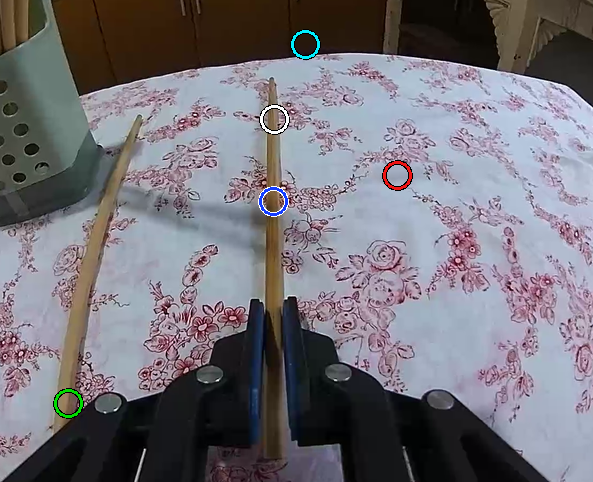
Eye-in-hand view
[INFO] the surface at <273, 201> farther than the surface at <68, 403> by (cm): 7
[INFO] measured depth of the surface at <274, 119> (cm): 22
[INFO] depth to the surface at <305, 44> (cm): 120
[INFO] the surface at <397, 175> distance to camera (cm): 19
